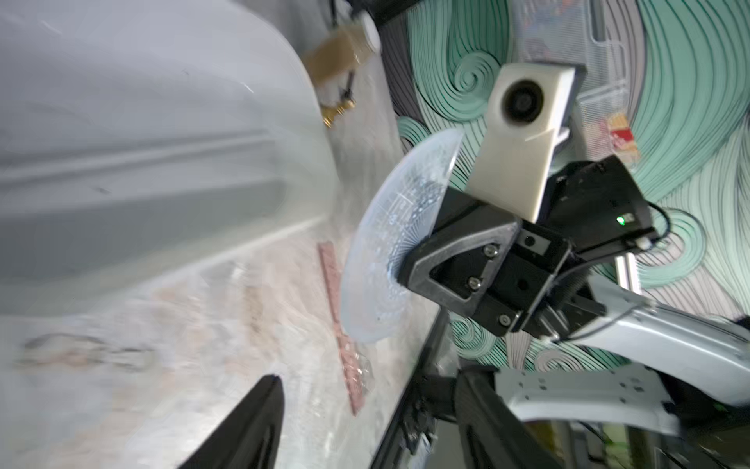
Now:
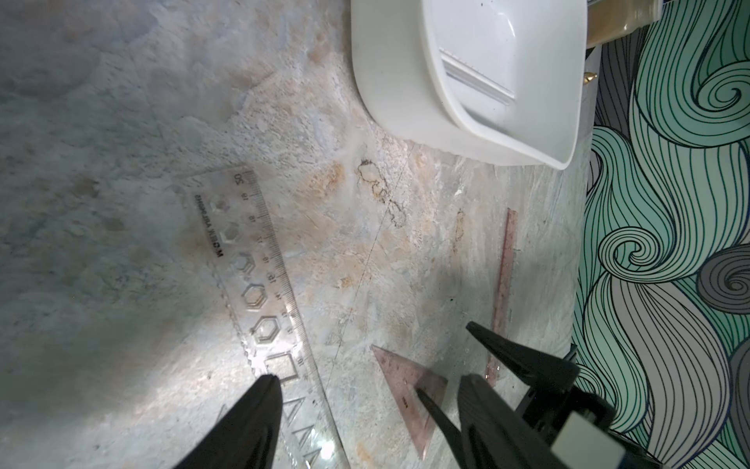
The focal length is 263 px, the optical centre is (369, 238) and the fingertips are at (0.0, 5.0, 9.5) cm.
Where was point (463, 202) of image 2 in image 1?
[248, 278]
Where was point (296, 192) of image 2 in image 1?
out of view
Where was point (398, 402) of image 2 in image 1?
out of view
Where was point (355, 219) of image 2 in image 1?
[46, 419]
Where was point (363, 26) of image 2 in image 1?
out of view
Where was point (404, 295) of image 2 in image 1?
[191, 427]
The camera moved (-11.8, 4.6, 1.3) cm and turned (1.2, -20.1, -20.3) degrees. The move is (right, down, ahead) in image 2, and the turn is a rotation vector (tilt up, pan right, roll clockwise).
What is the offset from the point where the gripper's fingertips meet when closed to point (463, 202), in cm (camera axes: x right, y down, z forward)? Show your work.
Match in image 1: (248, 278)
Lens distortion: small
Corrected for the turn = (248, 278) rotated by (-1.2, 20.1, 20.3) degrees = (340, 254)
Parallax in x = 340 − 463 = -123 px
Pixels from centre = 340 − 369 = -29 px
Depth = (focal length × move right − pixels from centre × move ahead) / parallax = (263 × (-11.8) − (-29) × 1.3) / (-123) = (-3103.4 − (-37.7)) / (-123) = -3065.7 / (-123) = 24.9 cm
Right of the camera ≈ 8.8 cm
Down from the camera ≈ -3.2 cm
From the fingertips = (right, down, depth) − fingertips = (8.8, -3.2, 24.9) − (0.0, 5.0, 9.5) = (8.8, -8.2, 15.4) cm
Between the fingers? no
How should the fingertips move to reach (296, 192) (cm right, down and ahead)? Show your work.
Match in image 1: out of view, so can't triangulate
Depth by eye ≈ 14.1 cm
Right of the camera = (x − centre x) × depth / focal length = (296 − 369) × 14.1 / 263 = -3.9 cm
Down from the camera = (y − centre y) × depth / focal length = (192 − 238) × 14.1 / 263 = -2.5 cm
From the fingertips = (right, down, depth) − fingertips = (-3.9, -2.5, 14.1) − (0.0, 5.0, 9.5) = (-3.9, -7.5, 4.6) cm
Between the fingers? no
